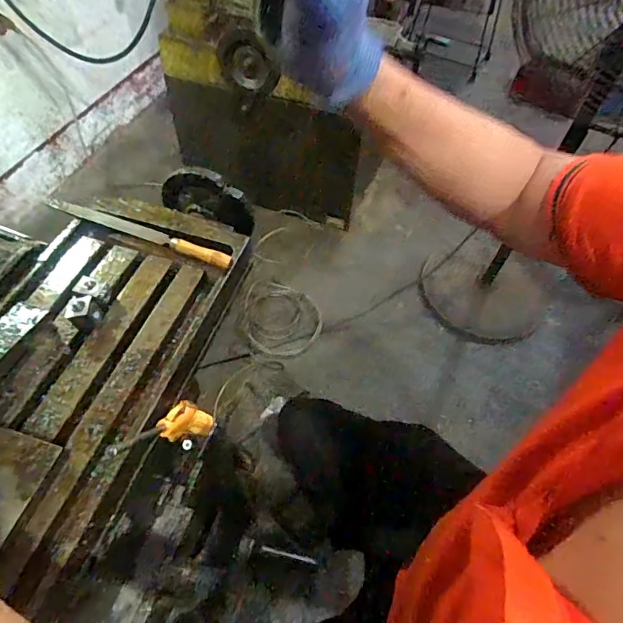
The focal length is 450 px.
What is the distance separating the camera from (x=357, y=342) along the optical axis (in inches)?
62.66

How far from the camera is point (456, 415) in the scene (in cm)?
147.9

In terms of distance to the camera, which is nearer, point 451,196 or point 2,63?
point 451,196

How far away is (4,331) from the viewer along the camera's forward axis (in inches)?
18.23

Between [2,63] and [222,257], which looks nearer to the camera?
[222,257]

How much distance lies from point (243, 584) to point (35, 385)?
357 mm

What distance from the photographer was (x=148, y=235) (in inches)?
23.81

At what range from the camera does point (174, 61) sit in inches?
61.03

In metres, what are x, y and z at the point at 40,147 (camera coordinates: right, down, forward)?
(-1.073, -0.649, 1.783)

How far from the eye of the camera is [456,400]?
1.497m

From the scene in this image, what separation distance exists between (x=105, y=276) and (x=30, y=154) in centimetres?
157.0

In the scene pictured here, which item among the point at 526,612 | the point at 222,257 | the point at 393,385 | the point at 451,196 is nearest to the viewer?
the point at 526,612

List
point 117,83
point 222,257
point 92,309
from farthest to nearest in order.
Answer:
point 117,83
point 222,257
point 92,309

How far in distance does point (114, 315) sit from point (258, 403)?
77.4 centimetres

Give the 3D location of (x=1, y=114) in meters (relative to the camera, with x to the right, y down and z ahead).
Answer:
(-1.100, -0.697, 1.600)

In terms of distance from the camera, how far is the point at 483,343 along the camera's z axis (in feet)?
5.266

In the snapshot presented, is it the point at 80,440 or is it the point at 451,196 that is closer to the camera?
the point at 451,196

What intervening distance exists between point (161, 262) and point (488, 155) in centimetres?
40.4

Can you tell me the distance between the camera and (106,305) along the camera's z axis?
1.759 feet

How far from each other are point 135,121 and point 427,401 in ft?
6.300

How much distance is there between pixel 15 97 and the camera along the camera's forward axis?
164.0cm

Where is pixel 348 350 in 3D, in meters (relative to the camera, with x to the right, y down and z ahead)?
(0.129, 0.135, 1.569)

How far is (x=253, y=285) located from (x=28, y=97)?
111.6 cm
